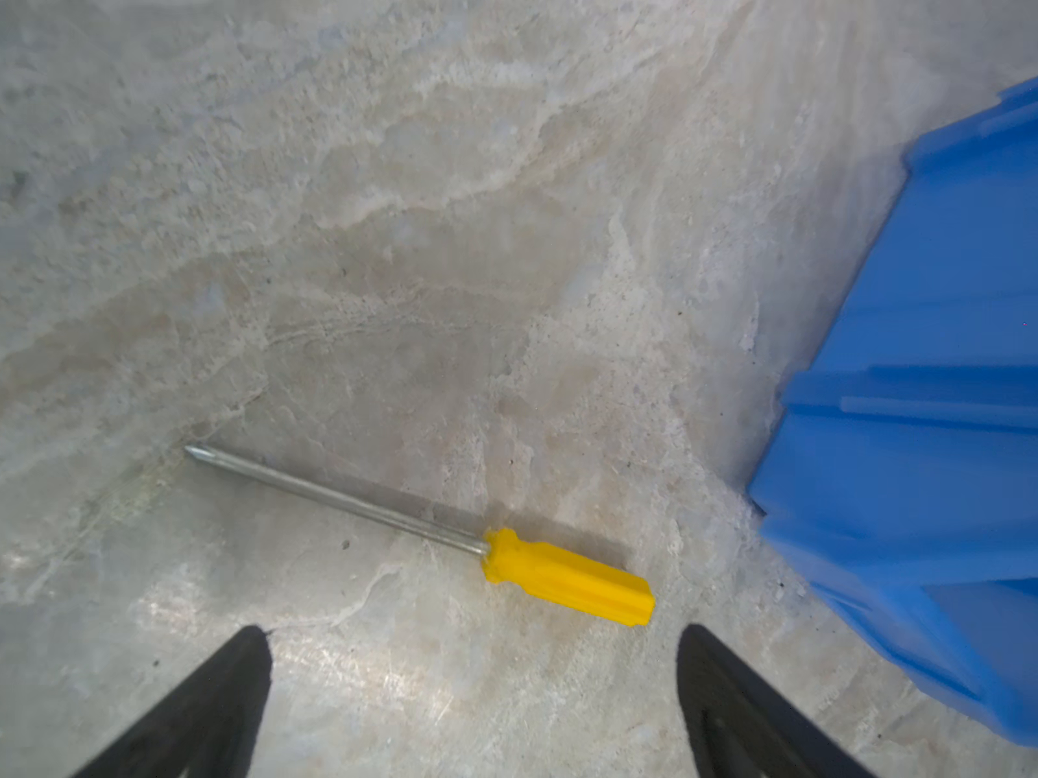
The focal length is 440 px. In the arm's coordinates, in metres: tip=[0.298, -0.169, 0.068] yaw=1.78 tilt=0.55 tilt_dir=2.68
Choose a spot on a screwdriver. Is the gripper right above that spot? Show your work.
Screwdriver: pixel (558, 576)
Where the gripper would land: (417, 542)
Error right in the image ≈ 0.045 m
Error up in the image ≈ -0.012 m
Image right, in the arm's axes = (cos(yaw), sin(yaw)) = (cos(1.78), sin(1.78)) = (-0.208, 0.978)
Image up, in the arm's axes = (-sin(yaw), cos(yaw)) = (-0.978, -0.208)
Move = error right × image right + error up × image up = 0.045 × (-0.208, 0.978) + (-0.012) × (-0.978, -0.208) = (0.002, 0.047) m
Goal = tip + move = (0.298, -0.169) + (0.002, 0.047) = (0.300, -0.122) m
Distance to move = √(0.002² + 0.047²) = 0.047 m
Lined up (within 0.02 m)? 0.047 ≥ 0.02, so no
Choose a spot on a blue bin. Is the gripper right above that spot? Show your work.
Blue bin: pixel (931, 482)
Where the gripper would land: (417, 542)
Error right in the image ≈ 0.148 m
Error up in the image ≈ 0.022 m
Image right, in the arm's axes = (cos(yaw), sin(yaw)) = (cos(1.78), sin(1.78)) = (-0.208, 0.978)
Image up, in the arm's axes = (-sin(yaw), cos(yaw)) = (-0.978, -0.208)
Move = error right × image right + error up × image up = 0.148 × (-0.208, 0.978) + 0.022 × (-0.978, -0.208) = (-0.052, 0.140) m
Goal = tip + move = (0.298, -0.169) + (-0.052, 0.140) = (0.246, -0.029) m
Distance to move = √((-0.052)² + 0.140²) = 0.149 m
Lined up (within 0.02 m)? 0.149 ≥ 0.02, so no
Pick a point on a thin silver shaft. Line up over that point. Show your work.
Thin silver shaft: pixel (208, 455)
Where the gripper would land: (417, 542)
Error right in the image ≈ -0.061 m
Error up in the image ≈ 0.032 m
Image right, in the arm's axes = (cos(yaw), sin(yaw)) = (cos(1.78), sin(1.78)) = (-0.208, 0.978)
Image up, in the arm's axes = (-sin(yaw), cos(yaw)) = (-0.978, -0.208)
Move = error right × image right + error up × image up = -0.061 × (-0.208, 0.978) + 0.032 × (-0.978, -0.208) = (-0.019, -0.066) m
Goal = tip + move = (0.298, -0.169) + (-0.019, -0.066) = (0.279, -0.235) m
Distance to move = √((-0.019)² + (-0.066)²) = 0.069 m
Already lined up (within 0.02 m)? 0.069 ≥ 0.02, so no
